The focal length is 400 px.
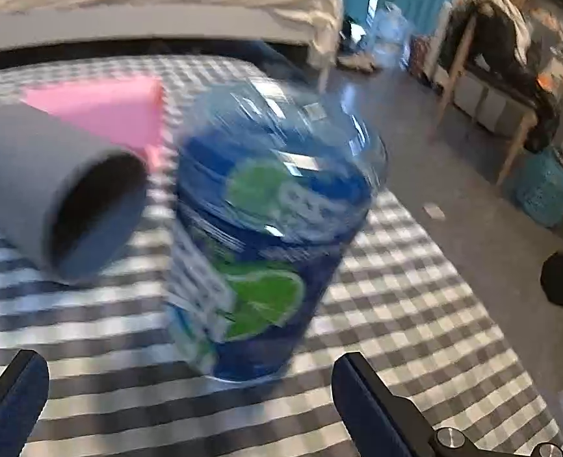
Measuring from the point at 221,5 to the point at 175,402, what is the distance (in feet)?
5.152

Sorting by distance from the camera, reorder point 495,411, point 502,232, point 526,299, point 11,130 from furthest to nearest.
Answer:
point 502,232, point 526,299, point 495,411, point 11,130

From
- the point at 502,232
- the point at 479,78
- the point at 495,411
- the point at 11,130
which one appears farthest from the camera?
the point at 479,78

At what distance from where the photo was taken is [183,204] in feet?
0.382

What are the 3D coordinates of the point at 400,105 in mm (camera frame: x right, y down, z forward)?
(690, -677, 2104)

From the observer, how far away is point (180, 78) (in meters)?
0.405

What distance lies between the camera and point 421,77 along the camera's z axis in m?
2.641

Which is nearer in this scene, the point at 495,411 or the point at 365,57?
the point at 495,411

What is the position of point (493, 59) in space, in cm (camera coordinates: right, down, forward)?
(94.8, -71.2, 143.9)

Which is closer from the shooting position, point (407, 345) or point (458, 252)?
point (407, 345)

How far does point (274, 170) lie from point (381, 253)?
0.550ft

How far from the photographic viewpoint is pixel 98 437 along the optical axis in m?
0.127

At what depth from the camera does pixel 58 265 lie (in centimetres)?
17.4

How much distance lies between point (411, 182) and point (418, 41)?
173.1 cm

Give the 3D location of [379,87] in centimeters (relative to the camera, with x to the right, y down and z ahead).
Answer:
(61.9, -82.9, 225.2)

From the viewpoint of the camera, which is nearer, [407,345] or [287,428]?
[287,428]

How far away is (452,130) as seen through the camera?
2030 millimetres

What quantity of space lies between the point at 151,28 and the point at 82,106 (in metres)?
1.353

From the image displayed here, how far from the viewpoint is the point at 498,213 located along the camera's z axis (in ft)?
4.796

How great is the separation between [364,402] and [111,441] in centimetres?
9.9

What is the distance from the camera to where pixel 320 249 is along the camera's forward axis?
119mm

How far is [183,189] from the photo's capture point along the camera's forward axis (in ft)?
0.374

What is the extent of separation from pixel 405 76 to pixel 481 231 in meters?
1.777
